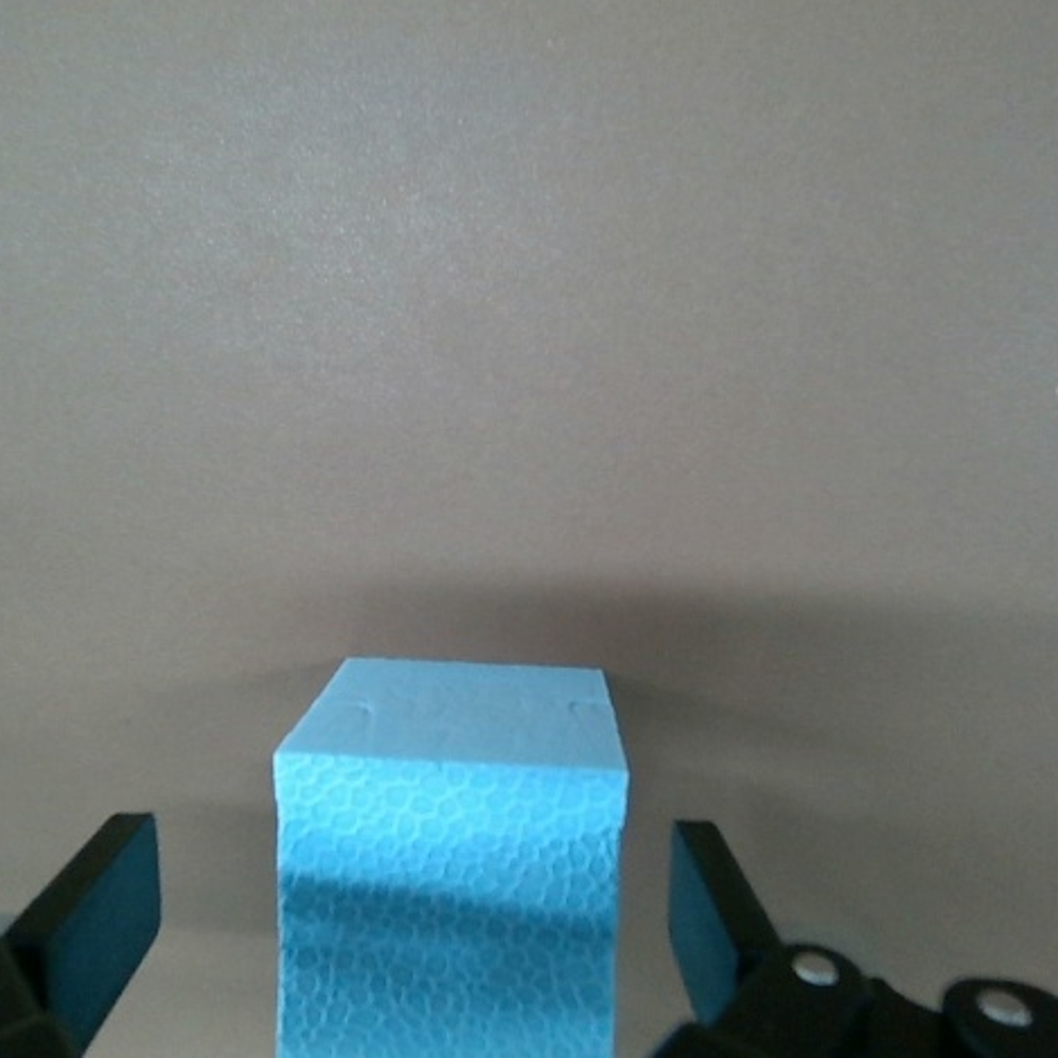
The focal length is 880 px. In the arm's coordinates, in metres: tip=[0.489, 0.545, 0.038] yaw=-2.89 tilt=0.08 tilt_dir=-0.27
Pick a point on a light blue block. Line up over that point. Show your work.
Light blue block: pixel (452, 792)
Where the gripper would land: (422, 837)
Error right in the picture ~ 0.008 m
Error up in the picture ~ 0.019 m
Picture right, in the arm's axes = (cos(yaw), sin(yaw)) = (cos(-2.89), sin(-2.89)) = (-0.969, -0.249)
Picture up, in the arm's axes = (-sin(yaw), cos(yaw)) = (0.249, -0.969)
Move = error right * picture right + error up * picture up = 0.008 * (-0.969, -0.249) + 0.019 * (0.249, -0.969) = (-0.003, -0.020) m
Goal = tip + move = (0.489, 0.545) + (-0.003, -0.020) = (0.486, 0.525) m
Length of the move = sqrt((-0.003)**2 + (-0.020)**2) = 0.02022 m
Lined up already (within 0.02 m)? 0.02022 >= 0.02, so no
